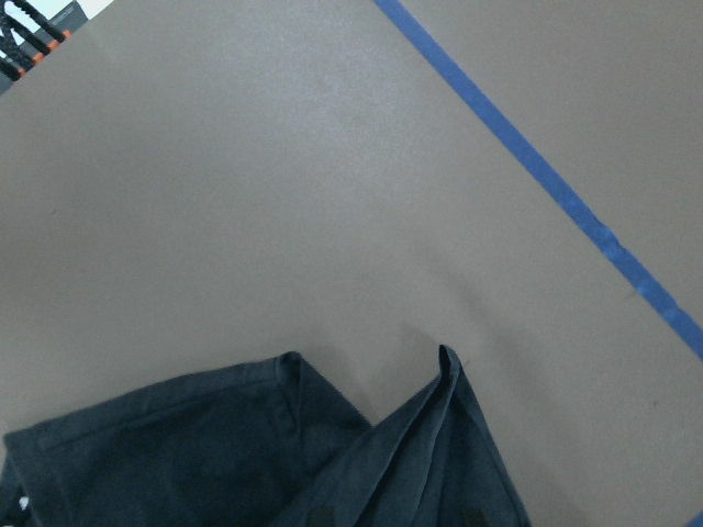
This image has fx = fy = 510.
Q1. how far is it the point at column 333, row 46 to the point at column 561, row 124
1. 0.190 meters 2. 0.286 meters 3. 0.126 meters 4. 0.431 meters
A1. 3. 0.126 meters

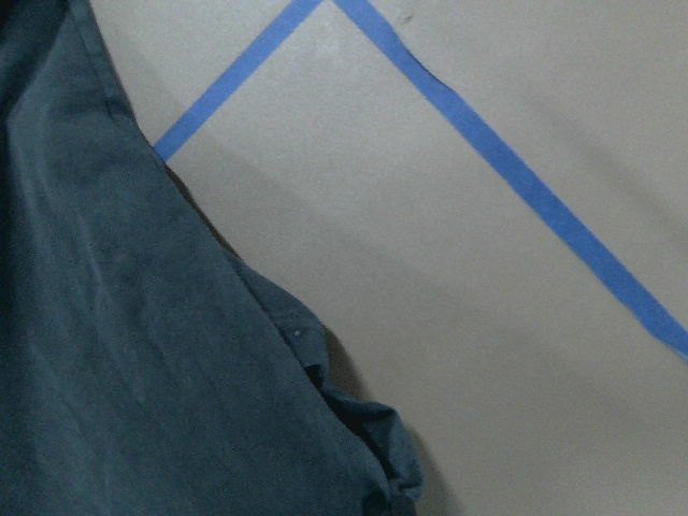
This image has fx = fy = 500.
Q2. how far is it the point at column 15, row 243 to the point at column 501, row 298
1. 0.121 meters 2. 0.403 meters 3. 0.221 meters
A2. 3. 0.221 meters

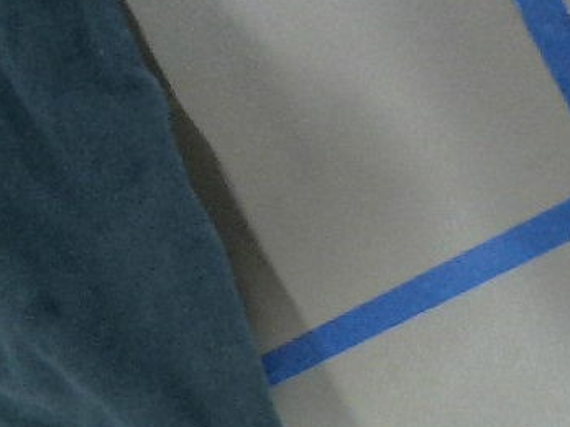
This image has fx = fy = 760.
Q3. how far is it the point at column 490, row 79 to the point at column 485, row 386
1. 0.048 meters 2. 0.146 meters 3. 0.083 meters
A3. 3. 0.083 meters

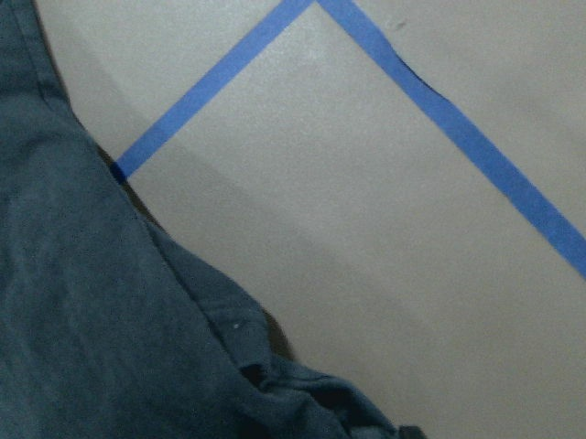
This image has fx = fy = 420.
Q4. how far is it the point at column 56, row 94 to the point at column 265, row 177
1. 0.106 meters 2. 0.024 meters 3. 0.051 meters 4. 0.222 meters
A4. 1. 0.106 meters

